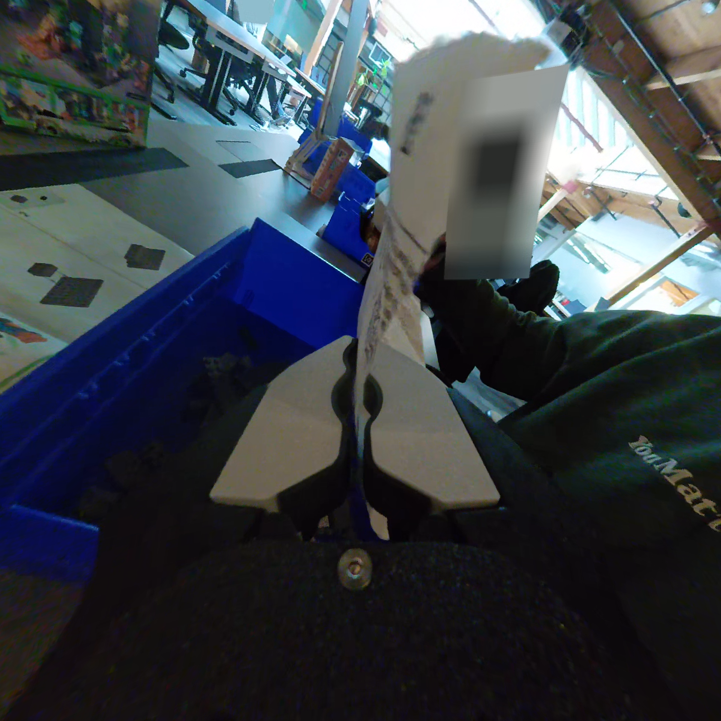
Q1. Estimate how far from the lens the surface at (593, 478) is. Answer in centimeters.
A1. I'd estimate 28.8 centimetres.

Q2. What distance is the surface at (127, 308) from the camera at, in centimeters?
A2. I'd say 15.5 centimetres.

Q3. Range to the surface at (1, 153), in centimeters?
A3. The camera is 30.6 centimetres from the surface at (1, 153).

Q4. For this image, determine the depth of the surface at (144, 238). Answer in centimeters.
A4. 34.1 centimetres.

